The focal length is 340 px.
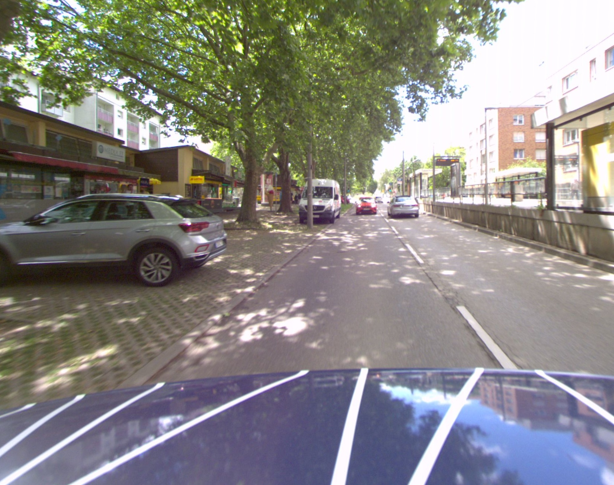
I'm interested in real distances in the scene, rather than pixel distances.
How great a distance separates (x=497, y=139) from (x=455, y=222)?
4218 centimetres

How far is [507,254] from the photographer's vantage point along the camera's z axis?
8242 millimetres

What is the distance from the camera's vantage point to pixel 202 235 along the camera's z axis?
6575mm

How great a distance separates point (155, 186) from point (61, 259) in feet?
49.9

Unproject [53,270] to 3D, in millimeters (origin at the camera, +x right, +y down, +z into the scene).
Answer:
(-3920, 377, 6329)

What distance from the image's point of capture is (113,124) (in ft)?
177

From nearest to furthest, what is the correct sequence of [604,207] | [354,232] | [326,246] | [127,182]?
[604,207]
[326,246]
[354,232]
[127,182]

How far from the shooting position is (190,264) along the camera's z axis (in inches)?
247

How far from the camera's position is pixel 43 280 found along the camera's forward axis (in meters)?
6.43

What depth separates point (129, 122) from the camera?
198 feet

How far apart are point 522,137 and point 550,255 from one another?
5191cm

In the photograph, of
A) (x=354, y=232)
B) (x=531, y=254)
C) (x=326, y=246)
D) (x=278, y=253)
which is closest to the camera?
(x=531, y=254)

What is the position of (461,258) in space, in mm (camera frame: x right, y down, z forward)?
(3980, 426, 8255)

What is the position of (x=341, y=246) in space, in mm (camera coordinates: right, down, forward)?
(1264, 103, 11433)

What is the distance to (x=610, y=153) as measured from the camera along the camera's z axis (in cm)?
565

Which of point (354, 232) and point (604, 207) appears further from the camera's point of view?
point (354, 232)

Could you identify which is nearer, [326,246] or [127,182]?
[326,246]

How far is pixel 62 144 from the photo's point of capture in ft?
47.4

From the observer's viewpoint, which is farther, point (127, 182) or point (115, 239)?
point (127, 182)

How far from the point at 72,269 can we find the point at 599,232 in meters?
9.52

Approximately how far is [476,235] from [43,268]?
475 inches

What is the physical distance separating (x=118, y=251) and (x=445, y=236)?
34.2 ft

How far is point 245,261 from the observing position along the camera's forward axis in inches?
371
